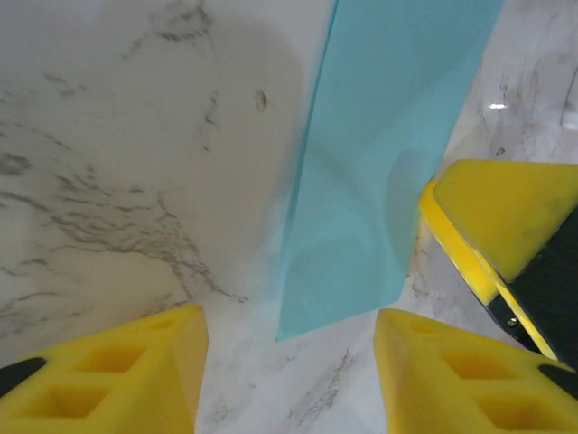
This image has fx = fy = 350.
**Question:** How far do I need to slide sideways to line up with the blue paper located at column 400, row 62? Roughly is fine. Reply in plain English.
**Answer:** For the fingers to line up with the blue paper located at column 400, row 62, the hand should shift 0.04 meters to the right.

**Question:** If we only count the gripper's forward direction, how far is the blue paper located at column 400, row 62 from the fingertips? Roughly is fine. Reply in plain English.
**Answer:** Ignoring sideways offset, the blue paper located at column 400, row 62 is ahead of the fingertips along the approach axis by 0.07 meters.

**Question:** Gripper frame: the blue paper located at column 400, row 62's up/down offset from the tool axis? Roughly is fine. Reply in plain English.
**Answer:** In the gripper's frame, the blue paper located at column 400, row 62 sits relative to its pointing line, up or down, at 0.06 meters up.

